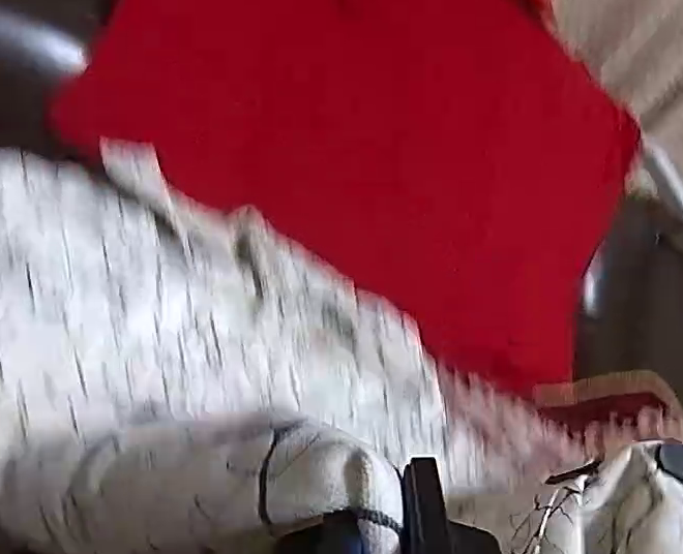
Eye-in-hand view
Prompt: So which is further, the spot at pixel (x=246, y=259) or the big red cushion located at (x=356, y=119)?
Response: The big red cushion located at (x=356, y=119).

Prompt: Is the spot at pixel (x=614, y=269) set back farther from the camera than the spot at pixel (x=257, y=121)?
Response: Yes.

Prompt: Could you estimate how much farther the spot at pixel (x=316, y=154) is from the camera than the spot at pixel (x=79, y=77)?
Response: Approx. 0.169 m.

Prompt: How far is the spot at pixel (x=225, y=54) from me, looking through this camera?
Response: Approx. 0.636 m.

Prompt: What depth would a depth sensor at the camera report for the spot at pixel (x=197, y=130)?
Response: Approx. 0.625 m.

